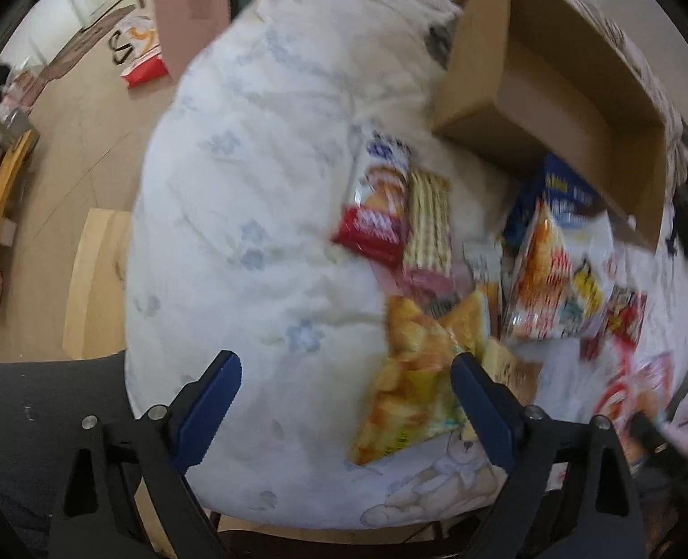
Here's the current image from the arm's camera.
i need the depth for the red-and-white packet located at <378, 204>
[meters] Tell me briefly. 0.16 m.
What's the z-distance of the white quilt located at <263, 224> from the camera? [meters] Tell me briefly. The depth is 0.17 m.
Distance, the pale striped wafer pack located at <430, 224> to pixel <238, 103>? [meters] Tell me briefly. Around 0.18 m, point to point.
Find the distance between the pale striped wafer pack located at <430, 224> and the camera. [meters] Tell me briefly. About 0.17 m from the camera.
So how far away from us is the yellow chip bag located at <412, 377> in this picture? [meters] Tell me briefly. Estimated at 0.11 m.
